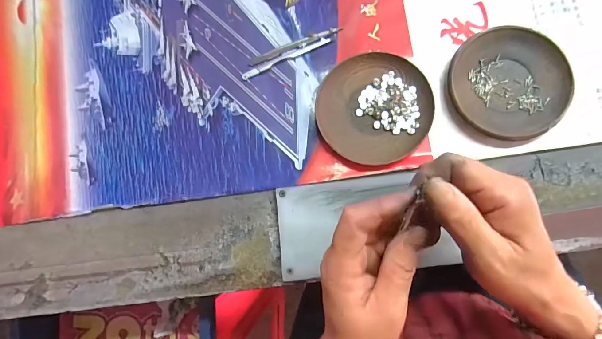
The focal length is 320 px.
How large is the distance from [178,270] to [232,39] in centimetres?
26.3

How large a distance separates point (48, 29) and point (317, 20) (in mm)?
324

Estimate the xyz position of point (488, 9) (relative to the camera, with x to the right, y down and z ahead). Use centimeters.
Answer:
(20.1, -17.1, 34.4)

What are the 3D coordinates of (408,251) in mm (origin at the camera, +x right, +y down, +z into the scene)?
(70, 53, 208)

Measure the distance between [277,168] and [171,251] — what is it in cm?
14.6

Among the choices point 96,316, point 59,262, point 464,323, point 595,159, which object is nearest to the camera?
point 464,323

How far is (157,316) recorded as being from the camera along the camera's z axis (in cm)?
50.5

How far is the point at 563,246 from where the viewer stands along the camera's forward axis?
309mm

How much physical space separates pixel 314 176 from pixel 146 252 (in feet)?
0.656

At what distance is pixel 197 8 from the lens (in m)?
0.375

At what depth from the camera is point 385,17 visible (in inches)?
13.95

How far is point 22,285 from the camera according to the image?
1.173 feet

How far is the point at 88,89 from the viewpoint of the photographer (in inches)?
14.77

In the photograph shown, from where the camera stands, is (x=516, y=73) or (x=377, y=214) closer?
(x=377, y=214)

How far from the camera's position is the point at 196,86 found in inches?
14.37

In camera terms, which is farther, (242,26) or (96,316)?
(96,316)

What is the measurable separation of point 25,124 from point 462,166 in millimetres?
460

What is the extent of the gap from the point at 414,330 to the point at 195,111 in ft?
1.029

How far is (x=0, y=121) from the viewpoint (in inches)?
14.94

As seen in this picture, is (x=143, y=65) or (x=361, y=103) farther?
(x=143, y=65)

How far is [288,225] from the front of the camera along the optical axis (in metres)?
0.329

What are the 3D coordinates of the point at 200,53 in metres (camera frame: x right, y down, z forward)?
(-0.116, -0.134, 0.370)

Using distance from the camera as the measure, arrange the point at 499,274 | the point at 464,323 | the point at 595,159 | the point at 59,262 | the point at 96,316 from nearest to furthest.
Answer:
the point at 499,274 → the point at 464,323 → the point at 595,159 → the point at 59,262 → the point at 96,316
